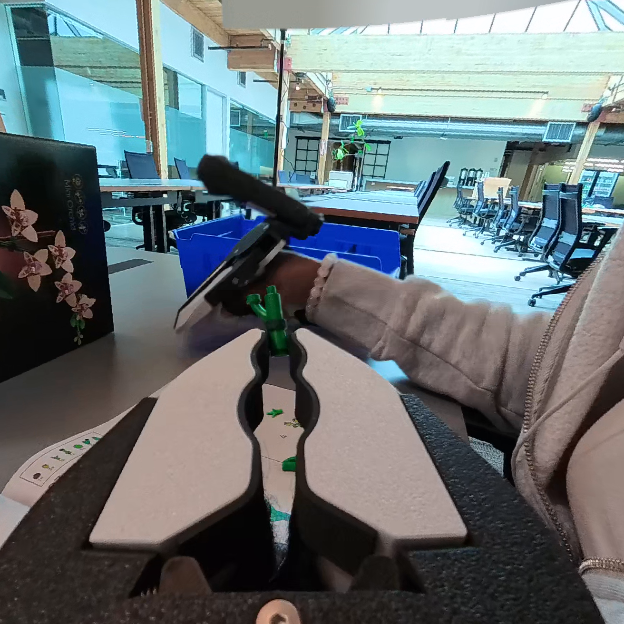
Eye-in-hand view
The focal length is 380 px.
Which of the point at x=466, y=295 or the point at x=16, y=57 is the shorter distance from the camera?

point at x=466, y=295

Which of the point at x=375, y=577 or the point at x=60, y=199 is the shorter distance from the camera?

point at x=375, y=577

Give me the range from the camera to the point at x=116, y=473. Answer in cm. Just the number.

6.9

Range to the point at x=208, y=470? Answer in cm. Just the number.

7.1

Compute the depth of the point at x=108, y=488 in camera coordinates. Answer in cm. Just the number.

6.6

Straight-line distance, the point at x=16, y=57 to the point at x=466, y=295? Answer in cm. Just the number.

574.0

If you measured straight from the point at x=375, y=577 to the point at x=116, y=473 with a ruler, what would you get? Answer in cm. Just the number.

5.1

